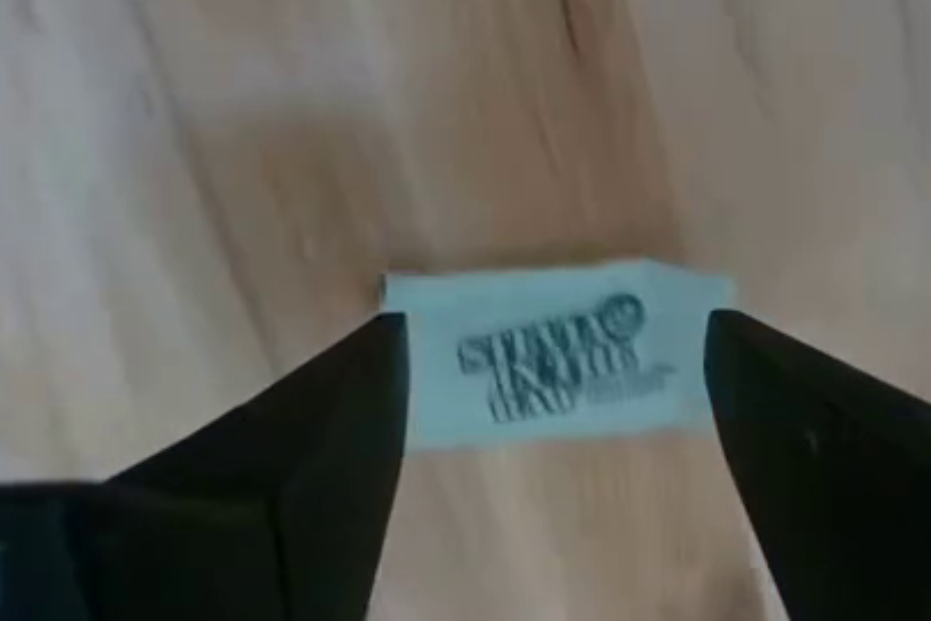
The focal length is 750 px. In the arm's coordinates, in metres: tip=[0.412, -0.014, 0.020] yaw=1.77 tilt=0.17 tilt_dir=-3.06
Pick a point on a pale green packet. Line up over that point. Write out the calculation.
Pale green packet: pixel (555, 350)
Spot straight below the gripper: (553, 303)
Gap right in the picture ~ 0.000 m
Gap up in the picture ~ -0.008 m
Picture right, in the arm's axes = (cos(yaw), sin(yaw)) = (cos(1.77), sin(1.77)) = (-0.198, 0.980)
Picture up, in the arm's axes = (-sin(yaw), cos(yaw)) = (-0.980, -0.198)
Move = gap right * picture right + gap up * picture up = 0.000 * (-0.198, 0.980) + (-0.008) * (-0.980, -0.198) = (0.008, 0.002) m
New position = tip + move = (0.412, -0.014) + (0.008, 0.002) = (0.420, -0.012) m
Length of the move = sqrt(0.008**2 + 0.002**2) = 0.008 m
Lined up before moving (within 0.02 m)? 0.008 < 0.02, so yes
